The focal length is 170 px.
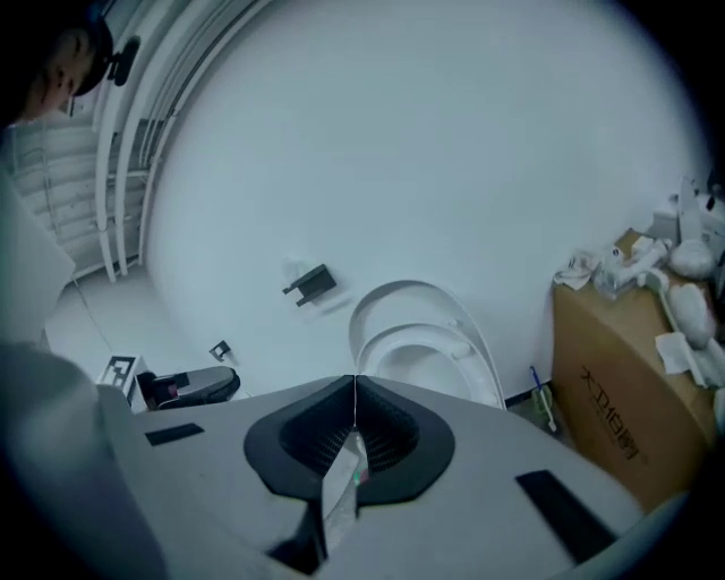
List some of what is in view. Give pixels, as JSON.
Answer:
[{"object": "seat ring", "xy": [425, 351]}]

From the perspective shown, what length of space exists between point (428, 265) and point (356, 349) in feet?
1.11

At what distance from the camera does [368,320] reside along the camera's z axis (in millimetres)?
470

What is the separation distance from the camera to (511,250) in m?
0.42

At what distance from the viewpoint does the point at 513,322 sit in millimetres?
493

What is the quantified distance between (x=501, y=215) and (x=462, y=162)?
189mm

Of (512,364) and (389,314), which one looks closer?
(389,314)

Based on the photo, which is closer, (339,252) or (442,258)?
(442,258)

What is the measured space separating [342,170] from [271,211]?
0.31 metres

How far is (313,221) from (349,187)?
0.17 meters

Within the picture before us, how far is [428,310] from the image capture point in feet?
1.33

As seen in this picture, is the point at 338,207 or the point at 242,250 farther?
the point at 242,250

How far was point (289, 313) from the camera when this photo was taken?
0.74 m

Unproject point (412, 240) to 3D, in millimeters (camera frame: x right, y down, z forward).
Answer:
(160, -156, 498)

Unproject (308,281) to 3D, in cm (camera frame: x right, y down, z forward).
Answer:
(-18.8, -3.8, 60.8)

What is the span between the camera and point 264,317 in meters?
0.81

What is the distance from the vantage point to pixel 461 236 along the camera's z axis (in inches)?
17.80

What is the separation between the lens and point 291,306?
2.376 ft
